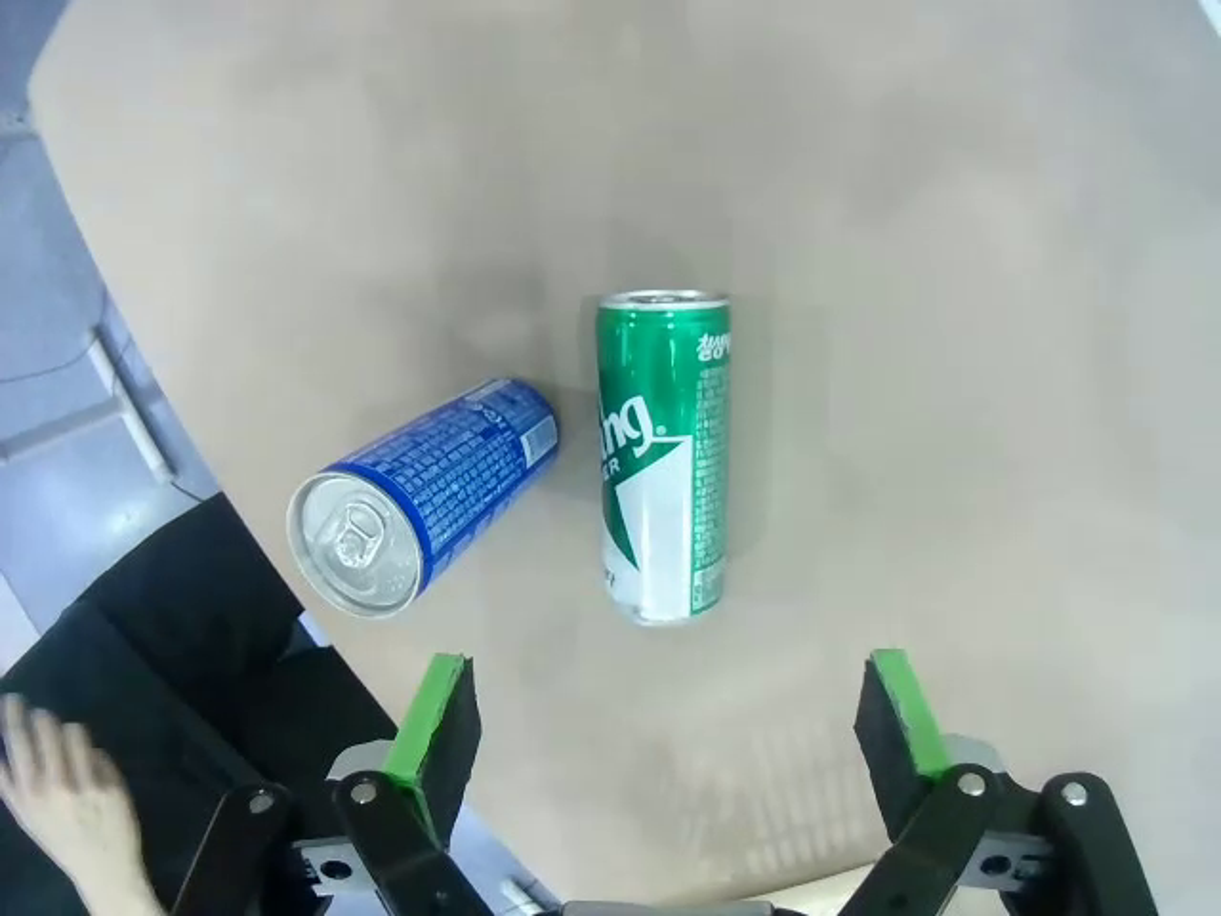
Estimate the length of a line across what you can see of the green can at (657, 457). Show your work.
Physical size ≈ 4.8 cm
Edges: (601, 457), (725, 457)
Size in pixels = 725 − 601 = 124 px
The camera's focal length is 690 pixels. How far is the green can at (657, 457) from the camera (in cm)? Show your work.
Distance from the camera = focal length × physical size / size in pixels = 690 × 4.8 / 124 = 26.7 cm
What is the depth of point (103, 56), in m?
0.313
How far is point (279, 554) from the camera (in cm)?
39.6
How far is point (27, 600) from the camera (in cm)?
215.7
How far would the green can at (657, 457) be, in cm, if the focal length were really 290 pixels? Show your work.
Distance from the camera = focal length × physical size / size in pixels = 290 × 4.8 / 124 = 11.2 cm
